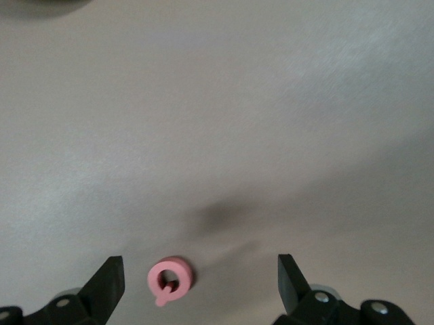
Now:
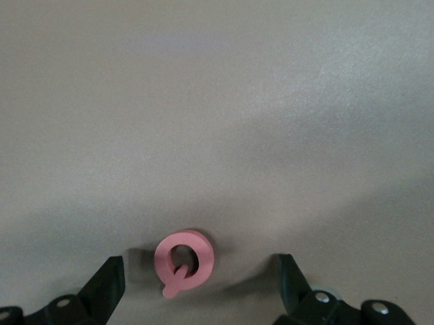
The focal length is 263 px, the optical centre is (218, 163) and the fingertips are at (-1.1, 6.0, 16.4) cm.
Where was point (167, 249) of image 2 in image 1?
[157, 273]
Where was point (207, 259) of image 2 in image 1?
[185, 280]
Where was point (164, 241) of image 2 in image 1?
[154, 267]
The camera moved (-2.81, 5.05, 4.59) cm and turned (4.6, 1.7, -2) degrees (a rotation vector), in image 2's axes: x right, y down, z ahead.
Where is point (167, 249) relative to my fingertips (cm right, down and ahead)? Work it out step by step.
Match in image 1: (157, 273)
Lens distortion: small
Corrected for the turn = (157, 273) rotated by (-4.6, -1.7, 2) degrees = (142, 297)
Parallax in y = 297 - 249 = 48 px
Pixels from centre = 297 - 163 = 134 px
Depth = (focal length · move down - pixels from centre · move ahead) / parallax = (263 · 5.05 - 134 · 4.59) / 48 = (1328.15 - 615.06) / 48 = 713.09 / 48 = 14.9 cm
Right of the camera = (x - centre x) · depth / focal length = (167 - 218) · 14.9 / 263 = -2.9 cm
Down from the camera = (y - centre y) · depth / focal length = (249 - 163) · 14.9 / 263 = 4.9 cm
From the fingertips = (right, down, depth) - fingertips = (-2.9, 4.9, 14.9) - (-1.1, 6.0, 16.4) = (-1.8, -1.1, -1.5) cm
Between the fingers? maybe
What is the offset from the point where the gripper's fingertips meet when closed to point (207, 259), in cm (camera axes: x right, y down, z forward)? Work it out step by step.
Match in image 1: (185, 280)
Lens distortion: small
Corrected for the turn = (185, 280) rotated by (-4.6, -1.7, 2) degrees = (171, 305)
Parallax in y = 305 - 259 = 46 px
Pixels from centre = 305 - 163 = 142 px
Depth = (focal length · move down - pixels from centre · move ahead) / parallax = (263 · 5.05 - 142 · 4.59) / 46 = (1328.15 - 651.78) / 46 = 676.37 / 46 = 14.7 cm
Right of the camera = (x - centre x) · depth / focal length = (207 - 218) · 14.7 / 263 = -0.6 cm
Down from the camera = (y - centre y) · depth / focal length = (259 - 163) · 14.7 / 263 = 5.4 cm
From the fingertips = (right, down, depth) - fingertips = (-0.6, 5.4, 14.7) - (-1.1, 6.0, 16.4) = (0.5, -0.6, -1.7) cm
Between the fingers? yes
